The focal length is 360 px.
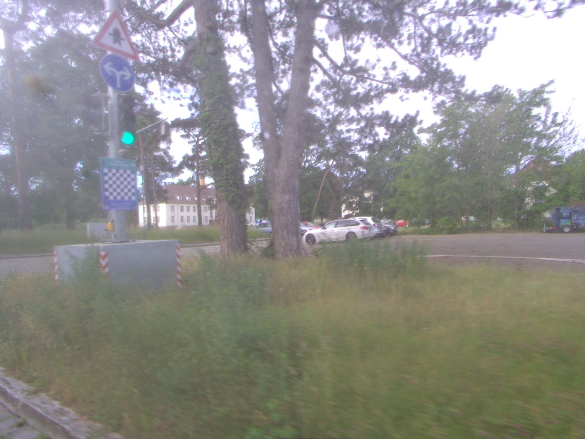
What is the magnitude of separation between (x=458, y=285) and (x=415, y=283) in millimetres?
877

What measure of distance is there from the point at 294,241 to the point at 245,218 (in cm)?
136

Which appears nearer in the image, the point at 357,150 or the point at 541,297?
the point at 541,297

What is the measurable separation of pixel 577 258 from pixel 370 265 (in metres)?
7.38

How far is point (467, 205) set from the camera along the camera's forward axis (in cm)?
2711

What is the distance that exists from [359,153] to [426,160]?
12.9m

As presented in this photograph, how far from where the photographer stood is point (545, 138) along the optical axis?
77.9 ft

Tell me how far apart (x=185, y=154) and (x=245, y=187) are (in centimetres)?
3272

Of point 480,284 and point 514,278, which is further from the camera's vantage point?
point 514,278

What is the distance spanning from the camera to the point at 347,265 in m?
7.18

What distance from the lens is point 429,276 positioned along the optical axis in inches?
255

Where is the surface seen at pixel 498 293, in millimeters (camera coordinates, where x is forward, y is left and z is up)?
(5001, -2937, -1012)

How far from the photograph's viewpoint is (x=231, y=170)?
8736 millimetres

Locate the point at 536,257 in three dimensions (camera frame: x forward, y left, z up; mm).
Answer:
(9965, -6955, -1034)

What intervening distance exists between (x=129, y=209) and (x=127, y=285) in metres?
1.93

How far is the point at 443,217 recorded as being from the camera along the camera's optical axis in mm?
24889

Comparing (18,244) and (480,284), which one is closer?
(480,284)

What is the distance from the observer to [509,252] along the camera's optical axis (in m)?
11.1

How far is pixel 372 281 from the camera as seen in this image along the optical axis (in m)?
5.98

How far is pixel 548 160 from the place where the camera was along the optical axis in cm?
2211

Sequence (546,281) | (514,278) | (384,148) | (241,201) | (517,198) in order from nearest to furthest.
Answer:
(546,281) < (514,278) < (241,201) < (384,148) < (517,198)

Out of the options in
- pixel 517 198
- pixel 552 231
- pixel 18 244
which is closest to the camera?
pixel 18 244

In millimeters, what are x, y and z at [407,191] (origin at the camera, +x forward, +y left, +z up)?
(30443, -9846, 2307)
